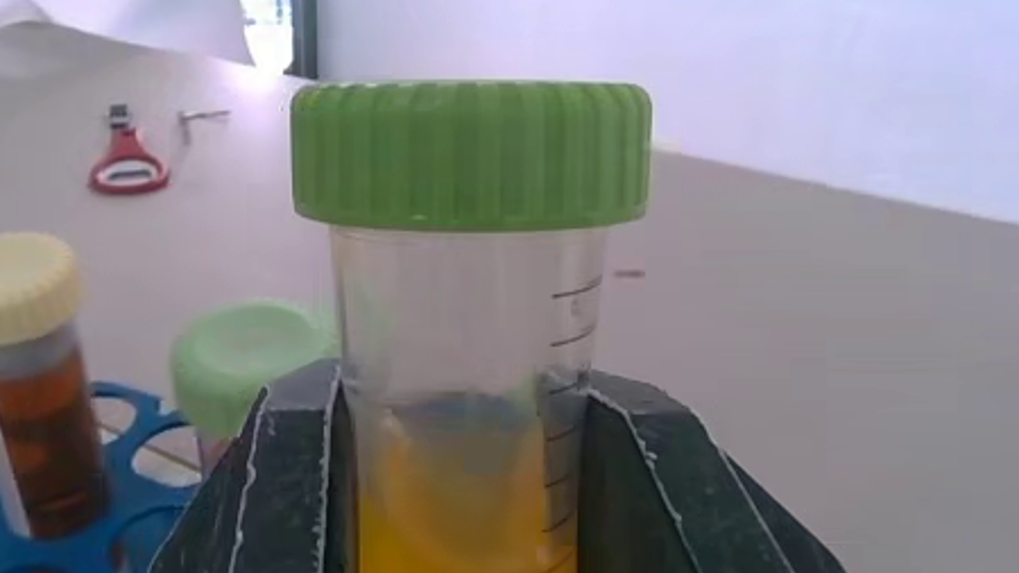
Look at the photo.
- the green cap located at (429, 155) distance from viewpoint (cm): 7
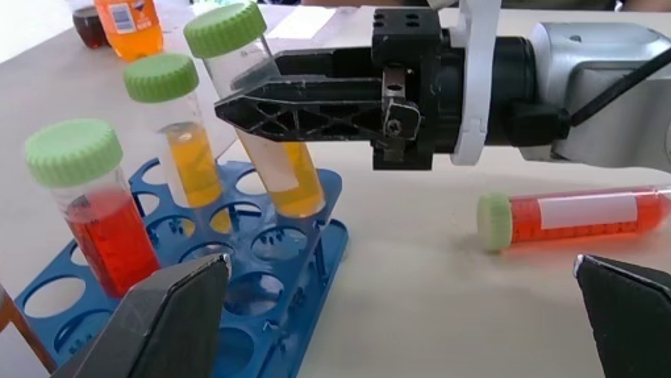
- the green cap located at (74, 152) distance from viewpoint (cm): 20
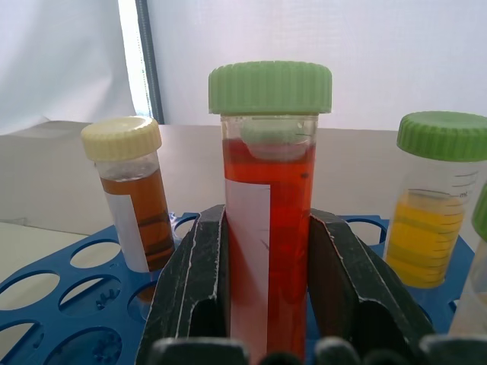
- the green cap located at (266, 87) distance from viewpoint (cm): 7
